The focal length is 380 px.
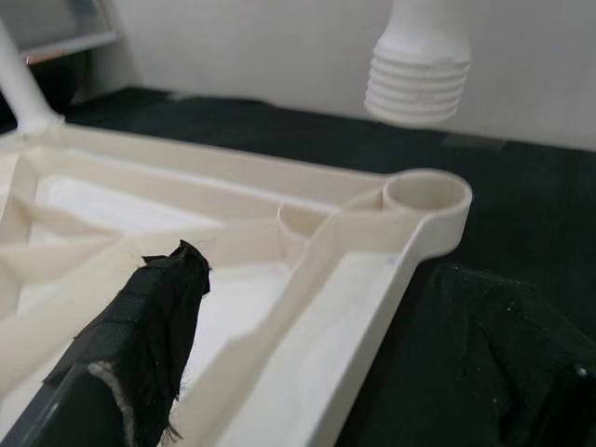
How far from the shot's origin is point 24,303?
0.222 metres

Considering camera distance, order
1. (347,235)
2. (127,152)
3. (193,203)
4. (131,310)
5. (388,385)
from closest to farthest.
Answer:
(131,310) < (388,385) < (347,235) < (193,203) < (127,152)

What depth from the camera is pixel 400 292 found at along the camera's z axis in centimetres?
18.7

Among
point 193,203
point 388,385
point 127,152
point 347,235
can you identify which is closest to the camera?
point 388,385

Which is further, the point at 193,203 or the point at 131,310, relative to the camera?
the point at 193,203

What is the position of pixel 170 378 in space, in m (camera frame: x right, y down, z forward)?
(-0.025, 0.032, 0.077)

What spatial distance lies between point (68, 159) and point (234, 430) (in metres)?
0.323

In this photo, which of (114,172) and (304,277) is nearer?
(304,277)

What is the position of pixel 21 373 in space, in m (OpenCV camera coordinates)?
(-0.132, 0.072, 0.183)

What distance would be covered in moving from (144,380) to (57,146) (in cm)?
41.1

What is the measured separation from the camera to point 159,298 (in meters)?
0.073

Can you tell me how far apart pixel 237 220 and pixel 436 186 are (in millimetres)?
133

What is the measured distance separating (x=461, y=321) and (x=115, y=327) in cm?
7.4

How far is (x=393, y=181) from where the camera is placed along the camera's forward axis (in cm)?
22.8

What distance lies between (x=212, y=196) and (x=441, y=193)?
0.506 ft

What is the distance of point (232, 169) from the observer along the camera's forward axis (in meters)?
0.298

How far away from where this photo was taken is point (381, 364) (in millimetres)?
169

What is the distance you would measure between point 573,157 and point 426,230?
0.715 ft

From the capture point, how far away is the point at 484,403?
0.076m

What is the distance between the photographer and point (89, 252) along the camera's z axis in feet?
0.754

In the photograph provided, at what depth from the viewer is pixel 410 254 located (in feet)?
0.624

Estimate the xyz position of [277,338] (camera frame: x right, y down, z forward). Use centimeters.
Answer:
(-0.8, 5.4, 17.8)

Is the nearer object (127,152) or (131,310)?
(131,310)
